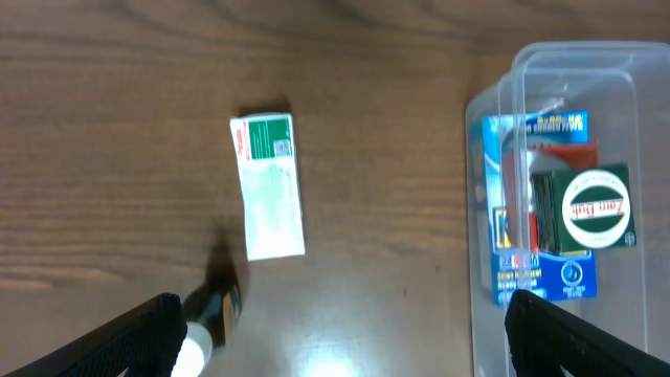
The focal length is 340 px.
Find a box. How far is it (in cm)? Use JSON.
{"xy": [270, 187], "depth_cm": 28.8}
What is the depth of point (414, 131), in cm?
33.1
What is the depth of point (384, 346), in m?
0.326
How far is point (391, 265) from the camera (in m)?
0.327
